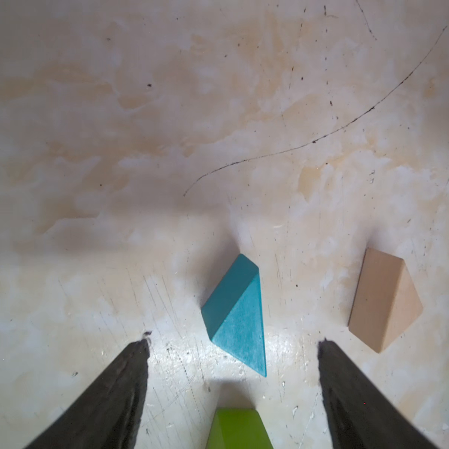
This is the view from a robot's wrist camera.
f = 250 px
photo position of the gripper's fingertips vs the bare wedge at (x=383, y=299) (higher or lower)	lower
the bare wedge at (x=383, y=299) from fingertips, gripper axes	right 9.9 cm; down 2.8 cm; forward 5.7 cm
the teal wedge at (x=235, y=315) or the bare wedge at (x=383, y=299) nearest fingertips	the teal wedge
